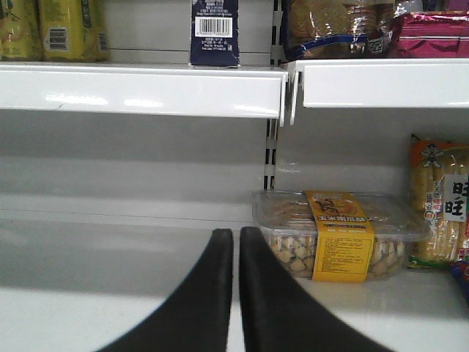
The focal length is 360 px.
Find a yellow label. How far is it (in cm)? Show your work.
Pixel: (346, 232)
Endpoints: (318, 238), (373, 232)
Size in the image = sqrt((373 - 318)^2 + (238 - 232)^2) = 55 px
Real size ≈ 7.1 cm
Depth = focal length * real size / size in the image = 360 * 7.1 / 55 = 46.5 cm
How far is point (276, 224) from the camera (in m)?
0.50
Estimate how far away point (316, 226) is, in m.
0.49
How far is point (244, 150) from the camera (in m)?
0.63
